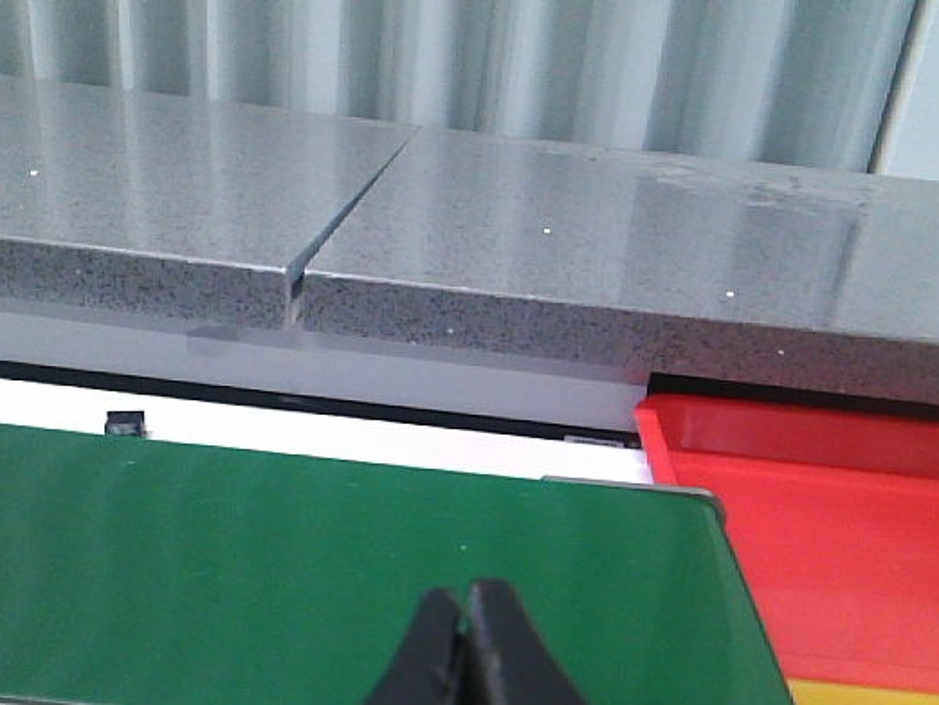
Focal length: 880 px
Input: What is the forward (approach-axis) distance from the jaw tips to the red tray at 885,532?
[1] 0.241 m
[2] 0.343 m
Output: 2
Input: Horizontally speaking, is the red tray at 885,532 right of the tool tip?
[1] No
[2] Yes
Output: 2
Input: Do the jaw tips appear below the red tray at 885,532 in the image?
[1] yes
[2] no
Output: 1
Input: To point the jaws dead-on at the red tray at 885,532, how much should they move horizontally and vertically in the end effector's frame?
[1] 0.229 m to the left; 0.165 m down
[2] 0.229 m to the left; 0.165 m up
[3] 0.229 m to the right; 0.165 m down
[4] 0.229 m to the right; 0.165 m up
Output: 3
